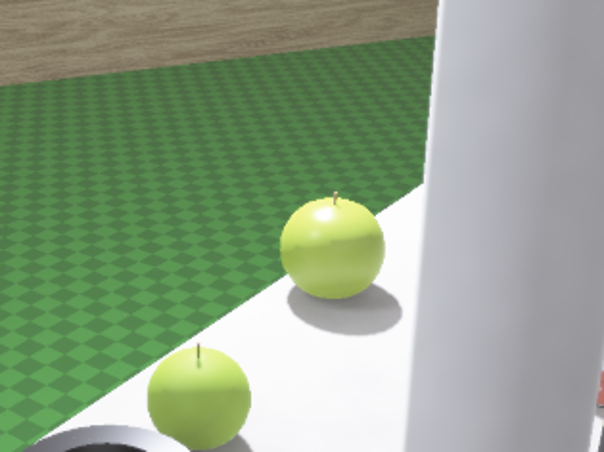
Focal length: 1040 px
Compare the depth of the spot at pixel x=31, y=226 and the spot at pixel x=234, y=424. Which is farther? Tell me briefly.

The spot at pixel x=31, y=226, I'd say.

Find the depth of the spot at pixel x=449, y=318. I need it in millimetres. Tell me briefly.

Around 315 millimetres.

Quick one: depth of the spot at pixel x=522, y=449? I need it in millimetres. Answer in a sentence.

I'd say 318 millimetres.

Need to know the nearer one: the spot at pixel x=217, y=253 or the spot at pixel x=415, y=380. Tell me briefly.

The spot at pixel x=415, y=380, I think.

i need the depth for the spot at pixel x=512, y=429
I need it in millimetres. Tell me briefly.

Looks like 316 millimetres.

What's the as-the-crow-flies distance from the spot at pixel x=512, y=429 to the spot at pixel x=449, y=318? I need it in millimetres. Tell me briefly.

Around 38 millimetres.

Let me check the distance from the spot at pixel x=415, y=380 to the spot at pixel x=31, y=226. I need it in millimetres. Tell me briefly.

Looks like 2299 millimetres.

